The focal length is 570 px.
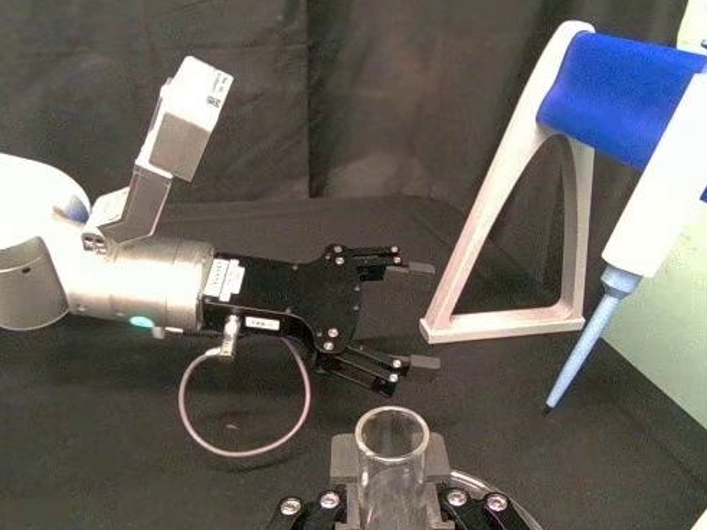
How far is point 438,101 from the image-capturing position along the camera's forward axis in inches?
30.94

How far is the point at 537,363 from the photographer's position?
51.3cm

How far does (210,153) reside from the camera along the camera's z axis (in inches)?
29.18

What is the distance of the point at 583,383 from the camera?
490mm

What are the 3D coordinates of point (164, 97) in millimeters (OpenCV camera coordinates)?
(-82, -73, 245)

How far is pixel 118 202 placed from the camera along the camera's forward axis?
0.304 metres

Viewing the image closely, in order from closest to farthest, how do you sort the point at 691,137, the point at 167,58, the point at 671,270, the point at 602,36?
1. the point at 691,137
2. the point at 602,36
3. the point at 167,58
4. the point at 671,270

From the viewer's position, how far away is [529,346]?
53.4 centimetres

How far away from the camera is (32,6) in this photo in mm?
618

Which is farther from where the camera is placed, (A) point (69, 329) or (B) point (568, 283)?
(B) point (568, 283)

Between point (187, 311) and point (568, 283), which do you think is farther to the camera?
point (568, 283)

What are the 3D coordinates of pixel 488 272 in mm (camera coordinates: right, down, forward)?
(154, 9, 649)

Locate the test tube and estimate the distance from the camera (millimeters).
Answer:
[390, 478], 137 millimeters

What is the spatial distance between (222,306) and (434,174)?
0.563 meters

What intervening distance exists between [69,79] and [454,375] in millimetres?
552

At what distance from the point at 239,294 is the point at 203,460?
12.1cm

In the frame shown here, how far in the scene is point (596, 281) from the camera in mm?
876

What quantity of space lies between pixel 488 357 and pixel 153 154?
0.359 metres
